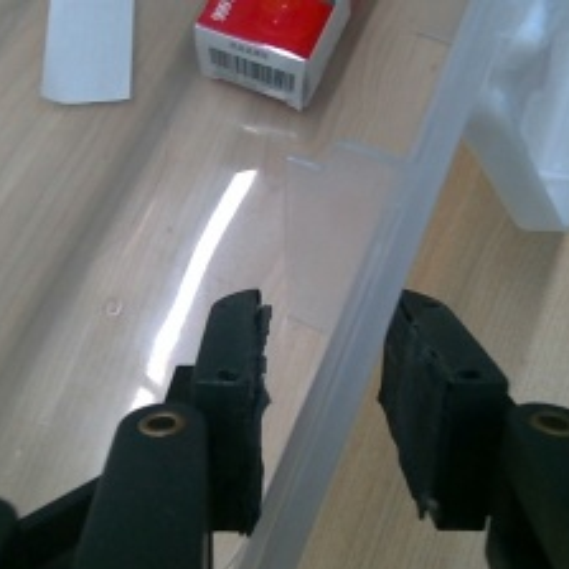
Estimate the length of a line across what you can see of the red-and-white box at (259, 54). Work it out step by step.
Actual size ≈ 4.4 cm
Endpoints: (199, 54), (328, 54)
Size in pixels = 328 − 199 = 129 px
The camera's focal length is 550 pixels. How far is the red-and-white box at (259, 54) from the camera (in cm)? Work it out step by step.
Depth = focal length × actual size / size in pixels = 550 × 4.4 / 129 = 18.8 cm
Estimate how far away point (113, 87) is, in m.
0.200
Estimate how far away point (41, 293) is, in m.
0.180
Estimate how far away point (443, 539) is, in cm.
15.5
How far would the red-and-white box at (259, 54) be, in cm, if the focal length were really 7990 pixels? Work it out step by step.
Depth = focal length × actual size / size in pixels = 7990 × 4.4 / 129 = 272.5 cm
